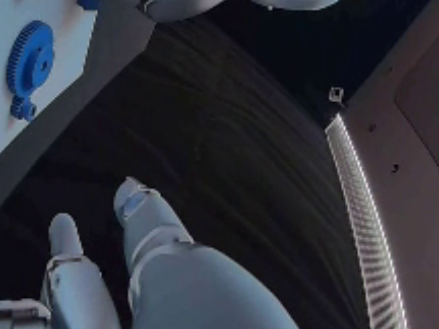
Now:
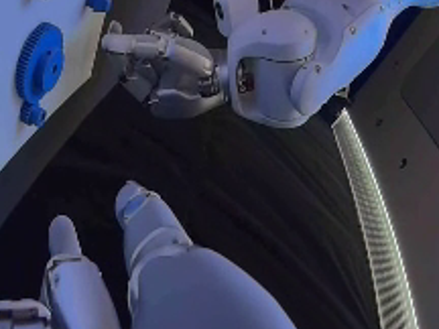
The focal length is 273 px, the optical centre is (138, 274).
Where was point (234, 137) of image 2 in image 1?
[227, 139]
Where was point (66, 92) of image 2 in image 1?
[56, 88]
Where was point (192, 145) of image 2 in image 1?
[184, 145]
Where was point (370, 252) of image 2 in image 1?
[361, 258]
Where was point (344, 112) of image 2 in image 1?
[338, 117]
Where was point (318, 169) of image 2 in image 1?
[310, 173]
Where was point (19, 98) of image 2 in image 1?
[10, 93]
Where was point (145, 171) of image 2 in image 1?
[139, 169]
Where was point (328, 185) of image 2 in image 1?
[320, 189]
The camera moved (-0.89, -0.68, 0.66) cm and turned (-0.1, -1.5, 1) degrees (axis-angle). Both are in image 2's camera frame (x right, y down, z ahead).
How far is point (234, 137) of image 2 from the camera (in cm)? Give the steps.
In image 1: (227, 139)
Lens distortion: too large to triangulate
Depth by eye ≈ 124.5 cm
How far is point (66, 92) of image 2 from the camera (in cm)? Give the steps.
In image 1: (56, 88)
Lens distortion: too large to triangulate
Depth by eye ≈ 31.1 cm
